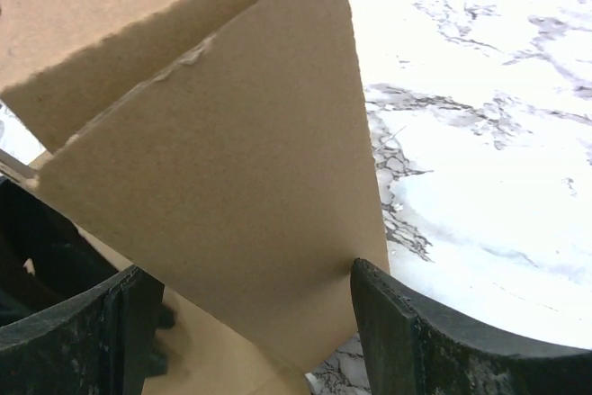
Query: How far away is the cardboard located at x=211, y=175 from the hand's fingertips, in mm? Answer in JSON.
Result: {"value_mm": 68}
